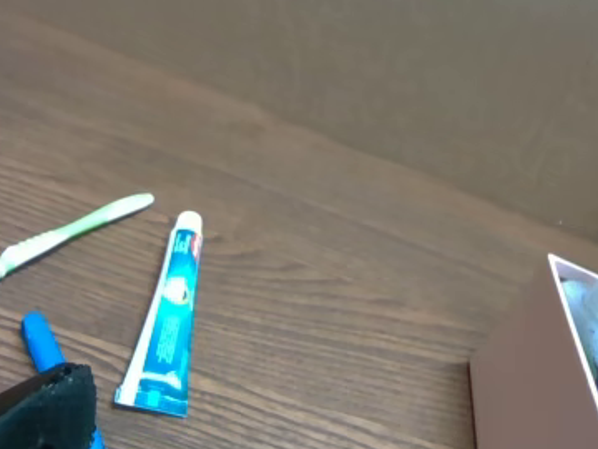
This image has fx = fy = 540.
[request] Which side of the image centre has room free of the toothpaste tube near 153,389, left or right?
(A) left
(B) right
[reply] B
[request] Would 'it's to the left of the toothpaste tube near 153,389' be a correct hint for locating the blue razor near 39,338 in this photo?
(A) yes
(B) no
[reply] A
